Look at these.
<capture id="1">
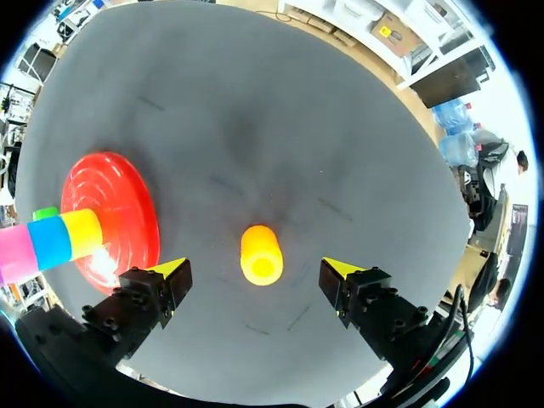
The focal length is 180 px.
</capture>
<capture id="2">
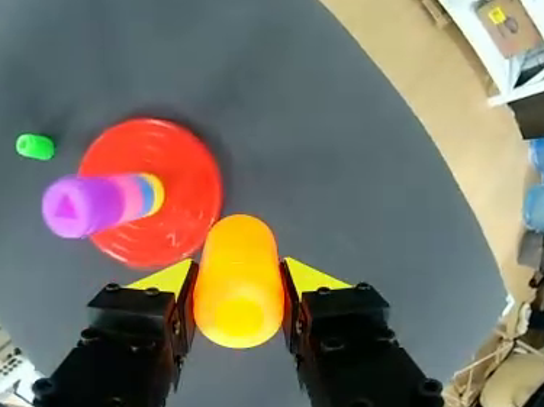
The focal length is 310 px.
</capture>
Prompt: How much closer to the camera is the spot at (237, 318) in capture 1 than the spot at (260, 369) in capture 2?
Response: 20.7 cm.

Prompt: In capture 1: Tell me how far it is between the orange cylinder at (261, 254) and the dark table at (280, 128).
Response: ~11.0 cm.

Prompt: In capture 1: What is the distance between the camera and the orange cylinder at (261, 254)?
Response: ~10.9 cm.

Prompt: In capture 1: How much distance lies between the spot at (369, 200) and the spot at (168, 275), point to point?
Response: ~18.3 cm.

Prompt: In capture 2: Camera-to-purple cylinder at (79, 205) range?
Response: ~13.1 cm.

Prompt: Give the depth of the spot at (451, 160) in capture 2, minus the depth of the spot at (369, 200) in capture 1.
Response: 105.1 cm.

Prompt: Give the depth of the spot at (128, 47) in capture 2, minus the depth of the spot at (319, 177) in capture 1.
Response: 15.5 cm.

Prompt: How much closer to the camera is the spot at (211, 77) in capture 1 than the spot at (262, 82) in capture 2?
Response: 19.8 cm.

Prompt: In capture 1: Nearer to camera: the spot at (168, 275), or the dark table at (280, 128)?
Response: The spot at (168, 275).

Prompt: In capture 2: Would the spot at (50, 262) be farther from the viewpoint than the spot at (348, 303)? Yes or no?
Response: Yes.

